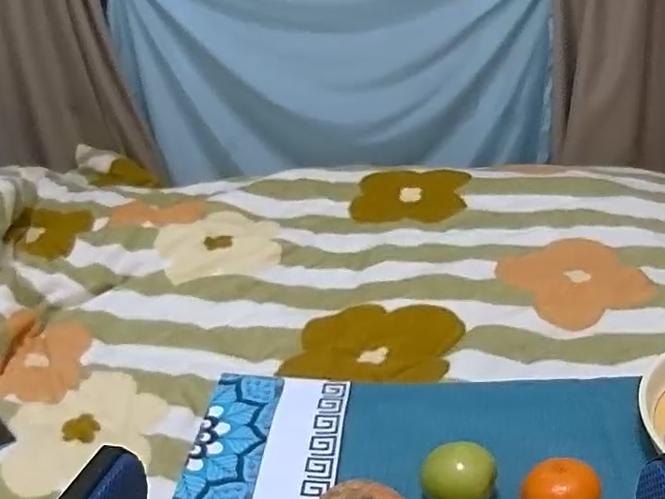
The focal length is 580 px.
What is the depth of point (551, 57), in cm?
156.9
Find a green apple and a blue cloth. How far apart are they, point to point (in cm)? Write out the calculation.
Green apple: at (457, 474), depth ≈ 38.6 cm
Blue cloth: at (406, 56), depth ≈ 158.8 cm
Offset across the image ≈ 79.6 cm
Depth offset = 158.8 − 38.6 = 120.2 cm
Straight-line distance = √(offset across the image² + depth offset²) = √(79.6² + 120.2²) = 144.2 cm
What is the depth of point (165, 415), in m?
0.768
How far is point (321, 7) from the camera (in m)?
1.508
